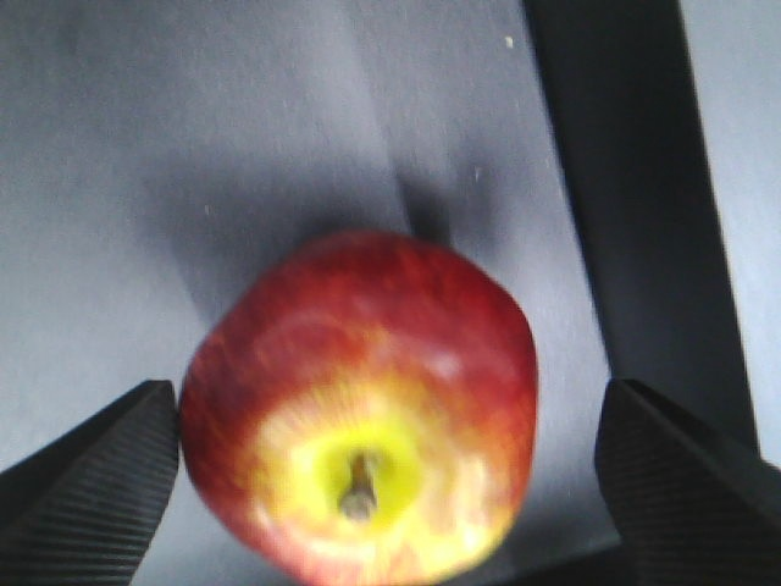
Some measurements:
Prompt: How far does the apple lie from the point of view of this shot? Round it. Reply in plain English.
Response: 11 centimeters, roughly.

